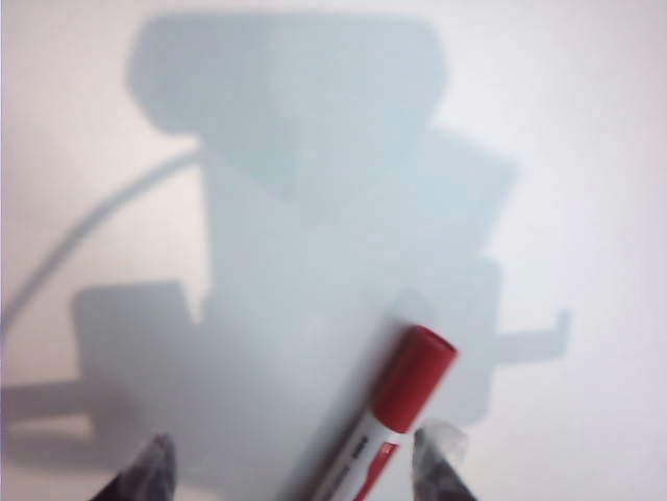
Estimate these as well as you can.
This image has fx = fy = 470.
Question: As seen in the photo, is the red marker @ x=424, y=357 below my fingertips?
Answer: No.

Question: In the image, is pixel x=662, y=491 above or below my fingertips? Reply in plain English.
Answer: Pixel x=662, y=491 appears below the fingertips in the image.

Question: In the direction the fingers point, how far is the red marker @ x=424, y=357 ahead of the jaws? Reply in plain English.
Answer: 2.1 in in the pointing direction.

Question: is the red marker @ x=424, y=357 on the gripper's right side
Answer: Yes.

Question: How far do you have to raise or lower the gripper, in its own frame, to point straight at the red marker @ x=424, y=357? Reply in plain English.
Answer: It's 1.2 in down in the gripper's frame.

